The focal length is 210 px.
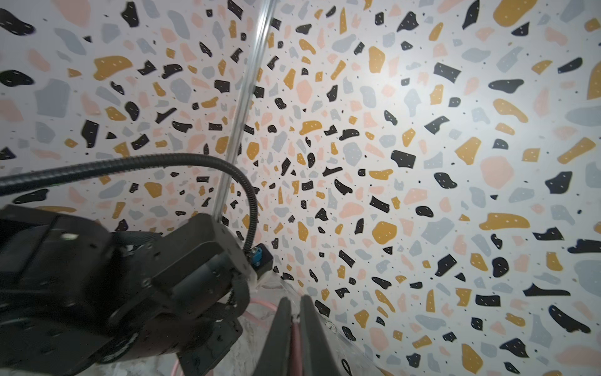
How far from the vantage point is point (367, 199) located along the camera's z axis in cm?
58.4

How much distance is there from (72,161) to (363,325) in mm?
837

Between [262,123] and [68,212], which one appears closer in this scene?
[68,212]

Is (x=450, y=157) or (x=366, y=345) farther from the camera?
(x=366, y=345)

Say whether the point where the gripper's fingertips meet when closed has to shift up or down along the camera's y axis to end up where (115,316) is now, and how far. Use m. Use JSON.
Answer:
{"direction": "down", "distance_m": 0.033}

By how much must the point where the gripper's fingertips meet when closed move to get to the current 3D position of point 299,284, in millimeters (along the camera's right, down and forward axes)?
(13, 269, 639)

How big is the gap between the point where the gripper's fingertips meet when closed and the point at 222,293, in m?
0.113

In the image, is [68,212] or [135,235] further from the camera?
[68,212]

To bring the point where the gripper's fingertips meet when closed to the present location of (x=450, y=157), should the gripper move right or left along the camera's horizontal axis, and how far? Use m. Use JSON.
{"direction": "right", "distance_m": 0.353}

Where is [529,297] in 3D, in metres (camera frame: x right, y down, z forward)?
(0.481, 0.214, 0.435)

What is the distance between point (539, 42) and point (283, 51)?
1.886 ft

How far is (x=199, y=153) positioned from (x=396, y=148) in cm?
60.6

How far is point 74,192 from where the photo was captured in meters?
0.494

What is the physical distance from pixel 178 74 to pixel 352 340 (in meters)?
0.875

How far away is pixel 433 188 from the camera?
50.2 centimetres

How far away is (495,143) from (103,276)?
0.644 meters

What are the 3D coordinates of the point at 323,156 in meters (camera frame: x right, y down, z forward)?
(0.084, -0.083, 0.633)

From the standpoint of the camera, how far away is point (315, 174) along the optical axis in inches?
25.78

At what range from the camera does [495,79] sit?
1.416ft

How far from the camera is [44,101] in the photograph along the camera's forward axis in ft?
1.318

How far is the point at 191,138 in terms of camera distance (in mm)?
665

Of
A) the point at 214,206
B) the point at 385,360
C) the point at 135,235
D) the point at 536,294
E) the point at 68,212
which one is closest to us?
the point at 135,235

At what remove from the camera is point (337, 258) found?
2.127 ft

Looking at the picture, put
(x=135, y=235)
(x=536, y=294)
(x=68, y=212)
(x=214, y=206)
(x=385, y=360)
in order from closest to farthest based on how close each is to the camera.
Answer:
(x=135, y=235) < (x=536, y=294) < (x=68, y=212) < (x=385, y=360) < (x=214, y=206)

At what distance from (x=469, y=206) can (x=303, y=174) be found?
0.423 meters

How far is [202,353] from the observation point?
0.789 feet

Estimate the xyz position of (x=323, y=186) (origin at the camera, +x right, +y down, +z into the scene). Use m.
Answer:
(0.085, 0.002, 0.644)
